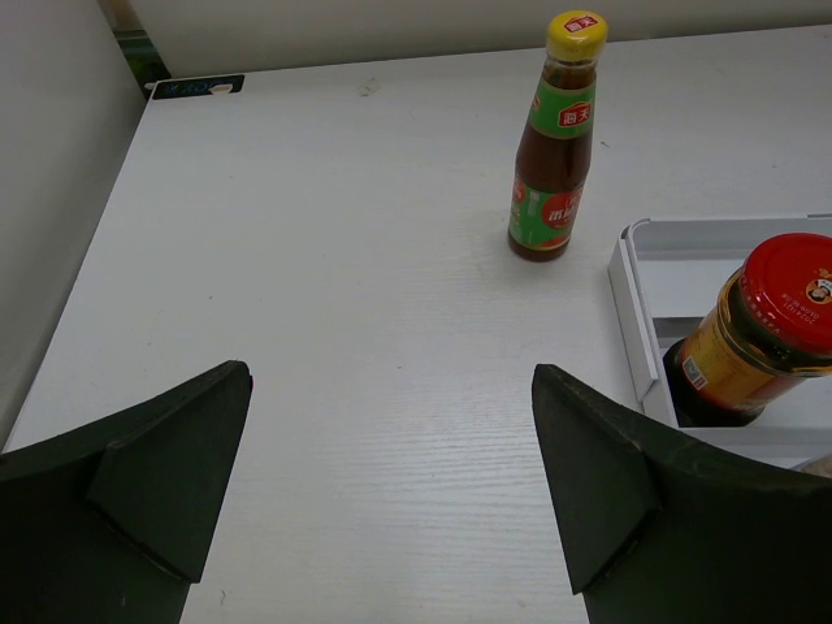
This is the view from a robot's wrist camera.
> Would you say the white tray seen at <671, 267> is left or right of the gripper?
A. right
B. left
A. right
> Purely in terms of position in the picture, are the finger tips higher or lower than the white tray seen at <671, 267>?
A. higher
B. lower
B. lower
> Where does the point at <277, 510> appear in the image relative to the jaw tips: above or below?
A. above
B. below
B. below
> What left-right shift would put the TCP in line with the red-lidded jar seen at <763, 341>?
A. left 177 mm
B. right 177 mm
B. right 177 mm
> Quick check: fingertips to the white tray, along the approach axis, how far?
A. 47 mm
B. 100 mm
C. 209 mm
C. 209 mm
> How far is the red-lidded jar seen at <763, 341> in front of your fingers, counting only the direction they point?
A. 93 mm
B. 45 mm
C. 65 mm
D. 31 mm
C. 65 mm
